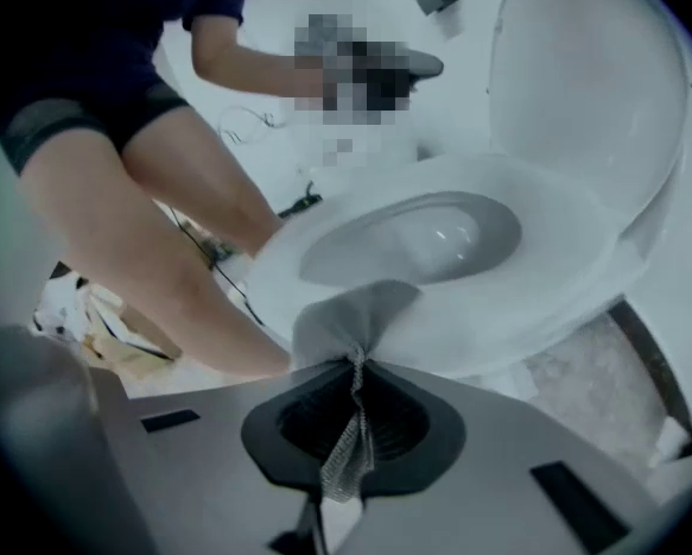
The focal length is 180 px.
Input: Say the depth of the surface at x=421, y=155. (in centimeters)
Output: roughly 105.9 cm
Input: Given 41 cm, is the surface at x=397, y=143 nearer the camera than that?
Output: no
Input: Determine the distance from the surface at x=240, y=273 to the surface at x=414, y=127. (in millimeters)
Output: roughly 1673 mm
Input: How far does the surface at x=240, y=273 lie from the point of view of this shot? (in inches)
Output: roughly 51.5 in
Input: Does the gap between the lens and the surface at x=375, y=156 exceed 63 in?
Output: no
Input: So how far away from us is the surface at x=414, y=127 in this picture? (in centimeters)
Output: roughly 96.7 cm
